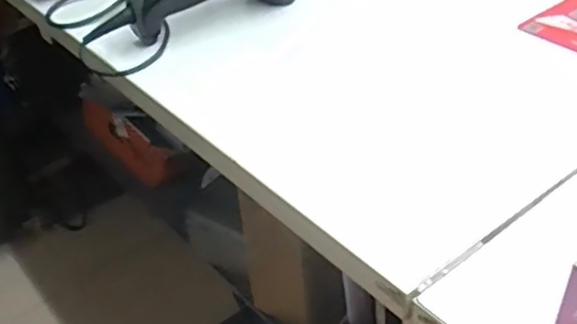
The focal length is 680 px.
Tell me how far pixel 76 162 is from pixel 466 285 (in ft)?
4.128

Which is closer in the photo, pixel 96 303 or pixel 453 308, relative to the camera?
pixel 453 308

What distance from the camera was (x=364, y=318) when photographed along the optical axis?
0.646 metres

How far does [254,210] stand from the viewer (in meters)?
0.775

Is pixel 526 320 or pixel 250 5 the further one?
pixel 250 5

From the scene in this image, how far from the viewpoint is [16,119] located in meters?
1.302

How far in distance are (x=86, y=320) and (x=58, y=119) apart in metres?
0.581

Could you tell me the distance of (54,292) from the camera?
1.612 meters

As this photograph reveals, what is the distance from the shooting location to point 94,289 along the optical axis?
162.8 cm

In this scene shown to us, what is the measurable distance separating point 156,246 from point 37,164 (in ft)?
1.096

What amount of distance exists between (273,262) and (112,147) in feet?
1.537

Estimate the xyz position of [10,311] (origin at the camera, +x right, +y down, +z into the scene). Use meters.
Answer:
(-0.572, 0.309, 1.386)

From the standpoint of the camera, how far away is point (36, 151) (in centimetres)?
141.0

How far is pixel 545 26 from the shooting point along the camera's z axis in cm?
60.7

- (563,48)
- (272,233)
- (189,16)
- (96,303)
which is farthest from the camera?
(96,303)

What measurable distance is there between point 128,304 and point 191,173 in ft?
2.393

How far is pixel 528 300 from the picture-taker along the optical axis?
406 millimetres

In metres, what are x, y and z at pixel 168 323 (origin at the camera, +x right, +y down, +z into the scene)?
(-0.308, 0.415, 1.724)

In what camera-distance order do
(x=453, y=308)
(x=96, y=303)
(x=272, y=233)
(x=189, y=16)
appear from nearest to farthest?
(x=453, y=308) < (x=189, y=16) < (x=272, y=233) < (x=96, y=303)

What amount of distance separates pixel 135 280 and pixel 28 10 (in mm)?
990

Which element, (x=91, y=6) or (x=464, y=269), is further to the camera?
(x=91, y=6)

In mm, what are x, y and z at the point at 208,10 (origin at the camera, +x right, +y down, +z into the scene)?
(-79, -148, 663)

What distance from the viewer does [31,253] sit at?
1521 millimetres
